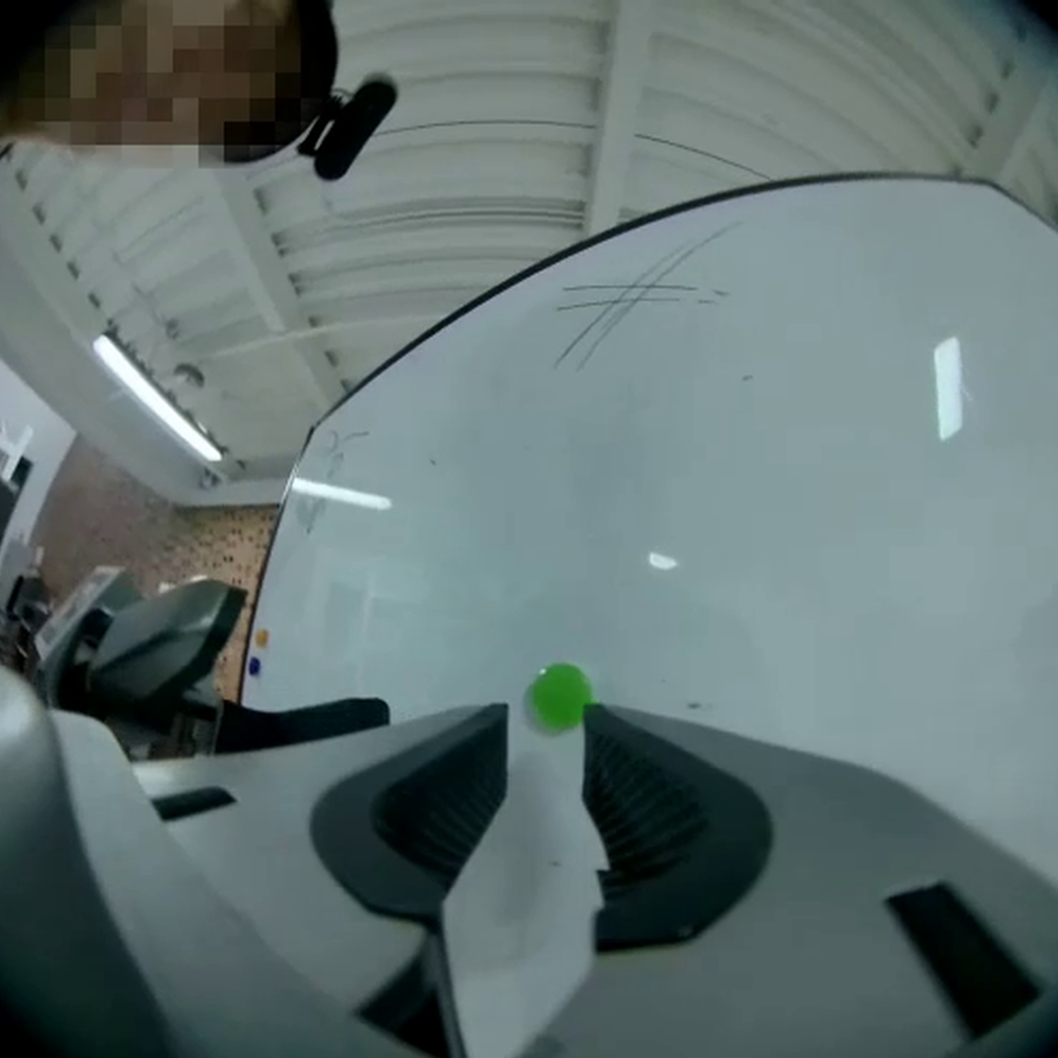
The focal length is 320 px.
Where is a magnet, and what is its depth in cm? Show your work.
Location: (559, 698)
Opposite edges: (543, 671), (576, 726)
Size in pixels = sqrt((576 - 543)^2 + (726 - 671)^2) = 64 px
True size ≈ 3.1 cm
Depth = focal length * true size / size in pixels = 320 * 3.1 / 64 = 15.5 cm
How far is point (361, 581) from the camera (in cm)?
26.5
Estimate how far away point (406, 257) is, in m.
1.172
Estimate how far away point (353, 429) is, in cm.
41.5
